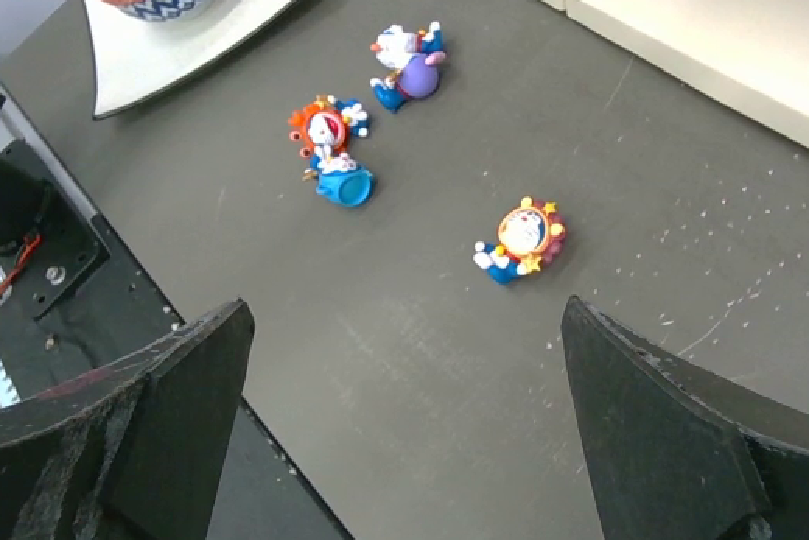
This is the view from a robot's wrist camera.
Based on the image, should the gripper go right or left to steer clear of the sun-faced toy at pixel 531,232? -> left
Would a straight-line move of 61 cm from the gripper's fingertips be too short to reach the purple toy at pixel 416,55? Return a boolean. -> False
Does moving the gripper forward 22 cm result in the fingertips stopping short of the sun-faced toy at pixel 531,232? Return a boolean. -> False
